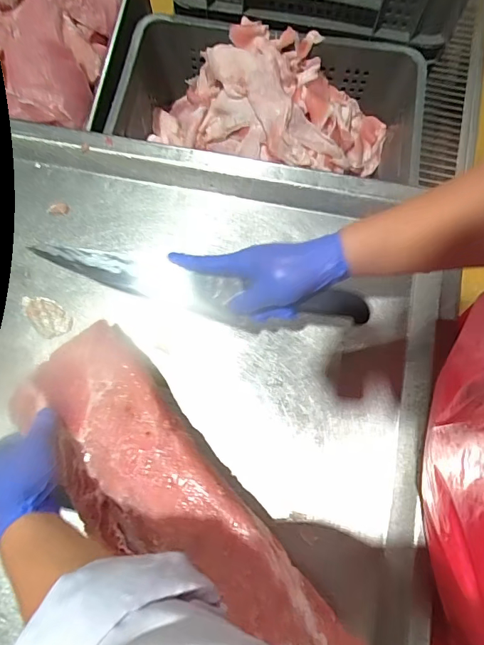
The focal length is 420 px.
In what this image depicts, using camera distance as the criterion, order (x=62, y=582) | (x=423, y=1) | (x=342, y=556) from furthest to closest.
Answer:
(x=423, y=1)
(x=342, y=556)
(x=62, y=582)

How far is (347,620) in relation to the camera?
449 mm

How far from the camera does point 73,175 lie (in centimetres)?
57.8

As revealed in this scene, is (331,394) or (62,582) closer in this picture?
(62,582)

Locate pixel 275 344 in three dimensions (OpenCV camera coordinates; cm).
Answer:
(4.1, 2.8, 52.9)

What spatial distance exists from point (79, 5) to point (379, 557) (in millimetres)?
1088

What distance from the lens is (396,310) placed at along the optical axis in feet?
1.750

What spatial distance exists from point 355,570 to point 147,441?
0.266 metres

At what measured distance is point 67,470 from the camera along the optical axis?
441mm

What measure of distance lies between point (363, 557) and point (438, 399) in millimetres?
205

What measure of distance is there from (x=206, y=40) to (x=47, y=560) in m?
0.832

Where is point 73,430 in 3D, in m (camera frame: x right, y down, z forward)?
(-0.179, 0.115, 0.451)

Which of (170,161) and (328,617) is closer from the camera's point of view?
(328,617)

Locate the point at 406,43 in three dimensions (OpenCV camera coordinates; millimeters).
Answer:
(289, -490, 746)

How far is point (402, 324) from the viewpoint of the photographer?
1.745 ft

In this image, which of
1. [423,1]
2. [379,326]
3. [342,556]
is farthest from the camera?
[423,1]

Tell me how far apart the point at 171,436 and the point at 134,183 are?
0.337 meters

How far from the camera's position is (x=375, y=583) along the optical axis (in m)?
0.454

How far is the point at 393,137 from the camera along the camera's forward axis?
0.811 metres

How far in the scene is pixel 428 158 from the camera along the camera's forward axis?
1591 mm

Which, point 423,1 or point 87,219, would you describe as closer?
point 87,219

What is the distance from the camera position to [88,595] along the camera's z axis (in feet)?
0.839

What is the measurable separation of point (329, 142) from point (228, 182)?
31.2 centimetres
